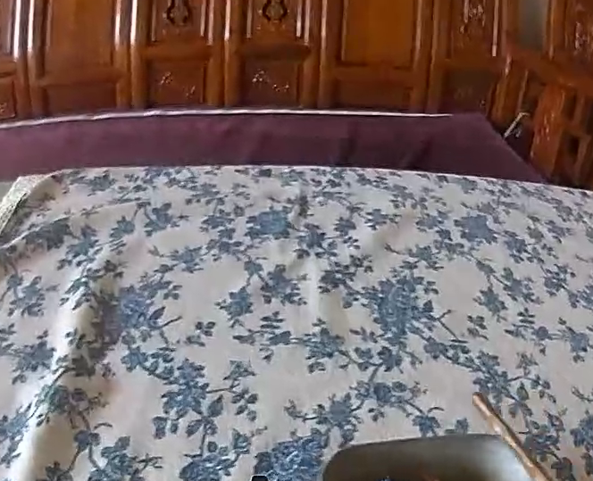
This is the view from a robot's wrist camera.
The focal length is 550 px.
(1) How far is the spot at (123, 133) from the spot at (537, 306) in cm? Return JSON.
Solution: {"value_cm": 90.8}
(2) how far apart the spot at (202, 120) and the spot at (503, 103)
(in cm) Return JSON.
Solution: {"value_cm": 72.5}
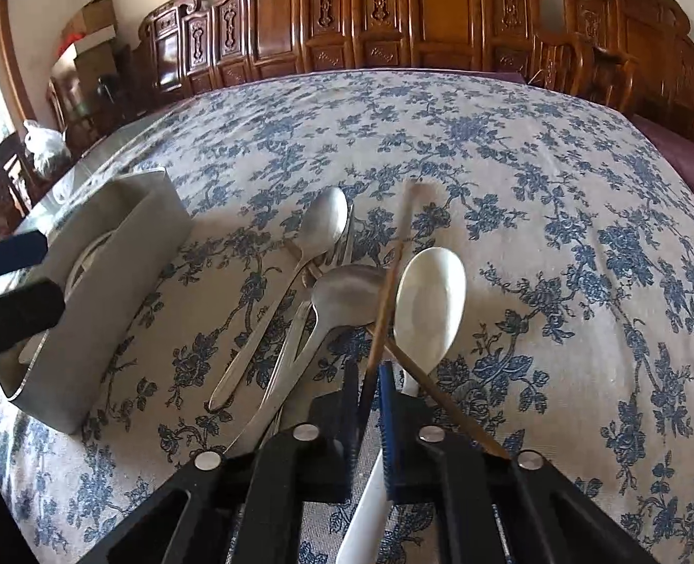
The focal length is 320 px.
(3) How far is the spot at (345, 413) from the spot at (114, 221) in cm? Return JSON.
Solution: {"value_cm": 30.9}
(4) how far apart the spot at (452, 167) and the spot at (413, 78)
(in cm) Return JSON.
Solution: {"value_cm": 33.0}
